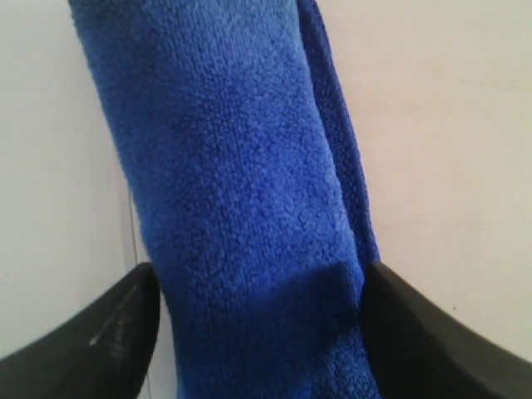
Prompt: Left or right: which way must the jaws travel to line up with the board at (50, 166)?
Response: left

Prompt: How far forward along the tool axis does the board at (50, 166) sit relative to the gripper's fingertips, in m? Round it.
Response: 0.04 m

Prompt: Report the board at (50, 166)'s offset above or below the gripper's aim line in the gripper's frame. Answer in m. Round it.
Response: up: 0.03 m

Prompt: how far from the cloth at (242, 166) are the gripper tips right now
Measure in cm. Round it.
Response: 4 cm

